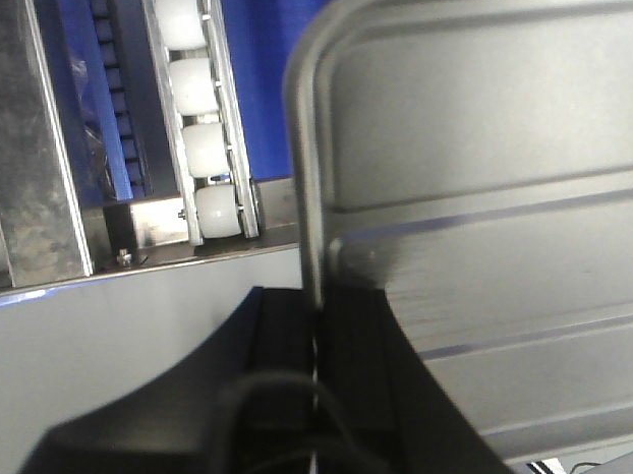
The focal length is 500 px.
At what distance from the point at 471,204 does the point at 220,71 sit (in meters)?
0.191

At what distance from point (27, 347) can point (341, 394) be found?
88.5 centimetres

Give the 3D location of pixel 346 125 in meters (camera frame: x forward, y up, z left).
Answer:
(0.108, 0.024, -0.006)

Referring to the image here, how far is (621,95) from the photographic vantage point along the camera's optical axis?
11.9 centimetres

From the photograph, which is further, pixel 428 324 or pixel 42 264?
pixel 42 264

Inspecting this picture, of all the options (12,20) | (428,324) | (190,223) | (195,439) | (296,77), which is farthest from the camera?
(190,223)

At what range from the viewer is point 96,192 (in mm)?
263

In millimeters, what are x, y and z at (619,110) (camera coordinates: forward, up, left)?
(118, 29, -70)

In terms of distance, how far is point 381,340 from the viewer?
94mm

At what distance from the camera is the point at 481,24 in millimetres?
105

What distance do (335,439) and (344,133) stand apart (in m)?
0.062

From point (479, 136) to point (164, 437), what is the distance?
9.0cm

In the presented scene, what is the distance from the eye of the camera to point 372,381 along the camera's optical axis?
0.081m

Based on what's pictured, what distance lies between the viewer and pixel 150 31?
26.1 centimetres

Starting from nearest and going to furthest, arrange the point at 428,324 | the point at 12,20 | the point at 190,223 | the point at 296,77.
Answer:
the point at 296,77 < the point at 428,324 < the point at 12,20 < the point at 190,223

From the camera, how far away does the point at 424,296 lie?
4.91 inches

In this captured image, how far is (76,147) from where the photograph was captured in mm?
251

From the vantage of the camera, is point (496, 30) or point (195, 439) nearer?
point (195, 439)

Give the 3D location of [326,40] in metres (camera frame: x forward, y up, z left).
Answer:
(0.099, 0.039, -0.002)

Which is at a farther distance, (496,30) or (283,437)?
(496,30)

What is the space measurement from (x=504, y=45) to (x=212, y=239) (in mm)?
207

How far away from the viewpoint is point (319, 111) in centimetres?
10.5

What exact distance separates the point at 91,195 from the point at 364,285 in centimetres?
19.0
